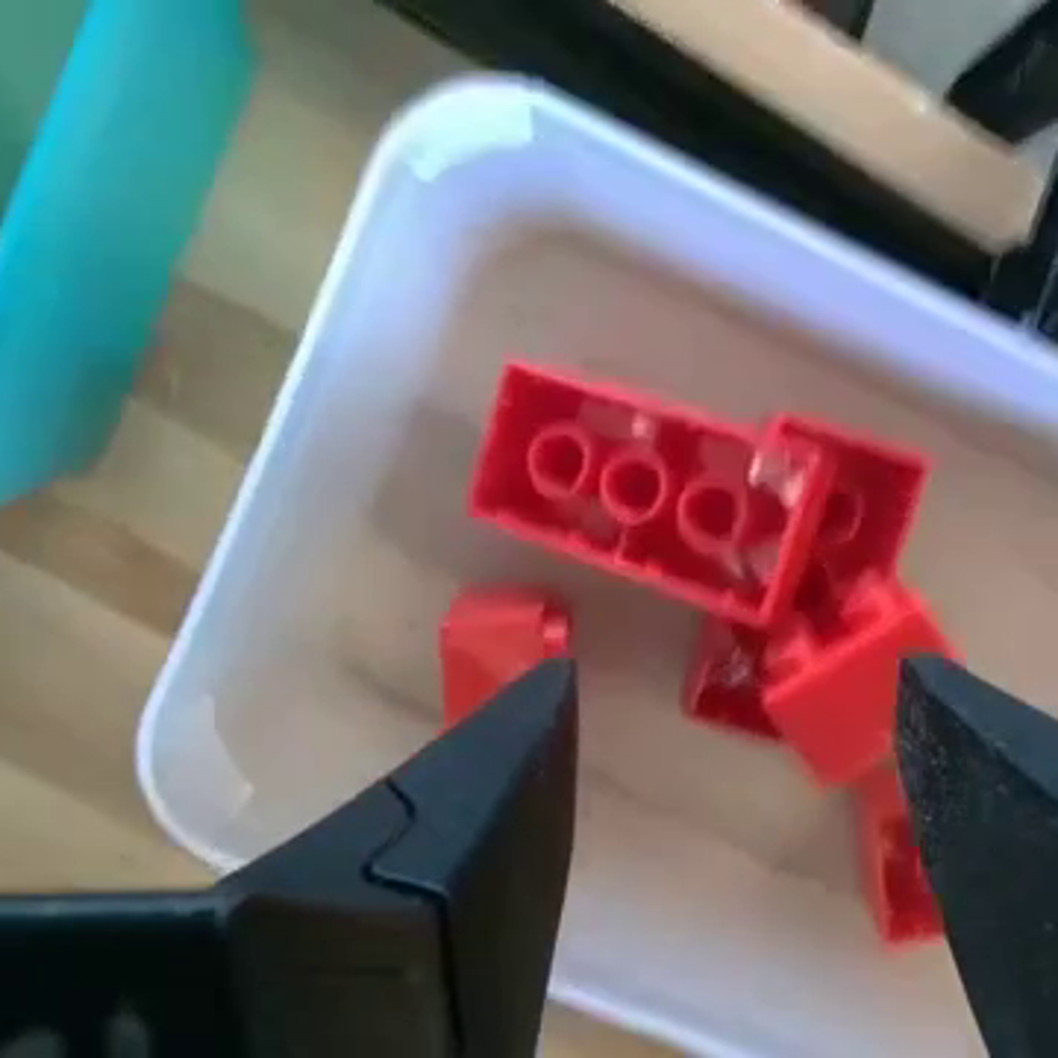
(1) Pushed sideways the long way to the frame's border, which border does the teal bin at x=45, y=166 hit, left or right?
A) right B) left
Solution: A
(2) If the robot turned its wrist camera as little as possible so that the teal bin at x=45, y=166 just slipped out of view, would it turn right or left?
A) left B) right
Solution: B
